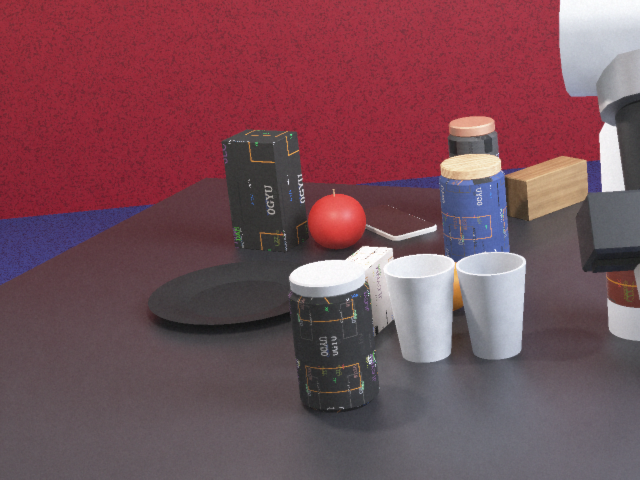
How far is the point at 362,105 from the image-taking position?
17.054 feet

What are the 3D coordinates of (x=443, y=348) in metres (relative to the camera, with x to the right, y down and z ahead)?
(0.140, 0.123, 1.694)

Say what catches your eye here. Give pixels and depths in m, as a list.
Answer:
- jar [473, 206]: 1.955 m
- phone [396, 223]: 2.178 m

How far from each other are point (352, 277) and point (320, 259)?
1.738 ft

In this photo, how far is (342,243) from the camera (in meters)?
2.09

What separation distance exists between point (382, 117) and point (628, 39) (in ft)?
13.20

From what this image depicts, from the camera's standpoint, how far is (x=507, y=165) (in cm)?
526.0

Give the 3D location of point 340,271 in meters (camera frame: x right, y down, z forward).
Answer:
(0.022, 0.033, 1.577)

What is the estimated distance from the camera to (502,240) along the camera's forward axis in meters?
1.99

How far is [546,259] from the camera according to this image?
198.4cm

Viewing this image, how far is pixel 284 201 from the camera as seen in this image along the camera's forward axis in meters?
2.12

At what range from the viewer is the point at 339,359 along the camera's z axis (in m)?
1.56

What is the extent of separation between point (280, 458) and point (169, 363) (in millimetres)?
316

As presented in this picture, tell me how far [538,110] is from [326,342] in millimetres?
3759

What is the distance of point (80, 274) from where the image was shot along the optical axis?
6.997ft

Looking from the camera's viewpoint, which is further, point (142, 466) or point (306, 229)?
point (306, 229)

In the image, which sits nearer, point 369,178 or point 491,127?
point 491,127
